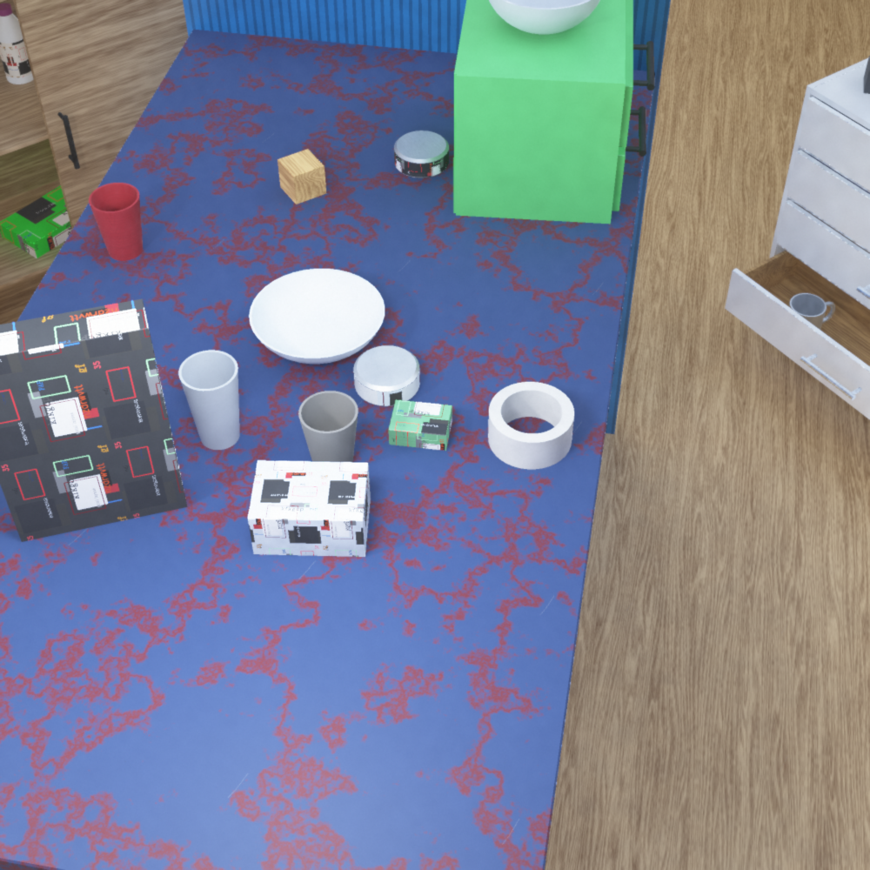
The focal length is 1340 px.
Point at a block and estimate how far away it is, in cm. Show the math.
Position in the image: (302, 176)
Opposite edges: (294, 154), (310, 198)
Size in pixels = √((310 - 294)² + (198 - 154)²) = 47 px
Actual size ≈ 7.0 cm
Depth = focal length × actual size / size in pixels = 1340 × 7.0 / 47 = 199.6 cm
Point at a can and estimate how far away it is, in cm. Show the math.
Position in the image: (386, 375)
Opposite edges: (354, 375), (418, 375)
Size in pixels = 418 - 354 = 64 px
Actual size ≈ 8.2 cm
Depth = focal length × actual size / size in pixels = 1340 × 8.2 / 64 = 171.7 cm
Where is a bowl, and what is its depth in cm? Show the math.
Position in the image: (317, 315)
Opposite edges: (250, 316), (384, 316)
Size in pixels = 384 - 250 = 134 px
Actual size ≈ 17.9 cm
Depth = focal length × actual size / size in pixels = 1340 × 17.9 / 134 = 179.0 cm
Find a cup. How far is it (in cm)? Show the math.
Position in the image: (118, 219)
Opposite edges: (113, 183), (118, 259)
Size in pixels = √((118 - 113)² + (259 - 183)²) = 76 px
Actual size ≈ 10.8 cm
Depth = focal length × actual size / size in pixels = 1340 × 10.8 / 76 = 190.4 cm
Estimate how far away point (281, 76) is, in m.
2.266
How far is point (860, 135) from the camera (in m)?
2.604
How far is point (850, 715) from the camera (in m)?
2.424
